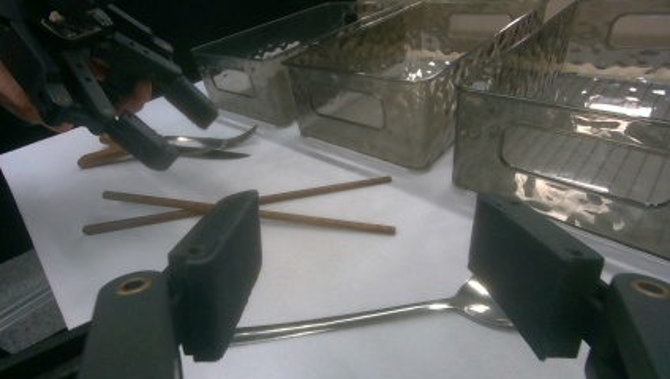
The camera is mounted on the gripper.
(1) Answer this for the image: the spoon at <348, 321> closer to the camera than point <130, 171>? (yes/no)
Solution: Yes
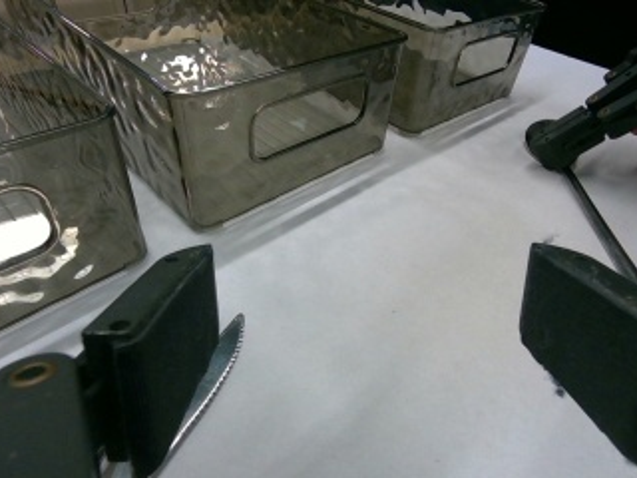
(2) Answer this for the image: point <265, 114> closer to the camera than point <249, 461>? (yes/no)
Solution: No
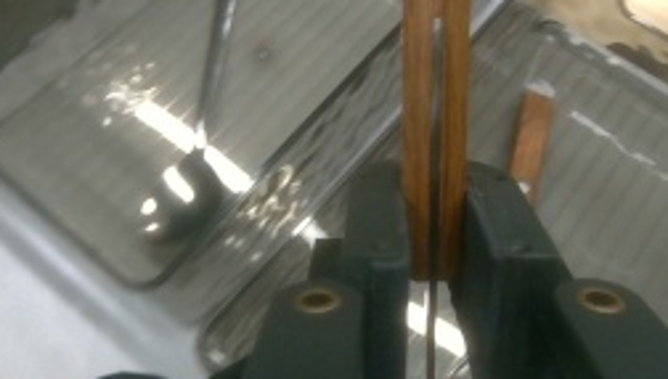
(3) Answer this for the image: the wooden handle at <438, 49> closer to the camera than the metal spoon at <200, 123>? (yes/no)
Solution: Yes
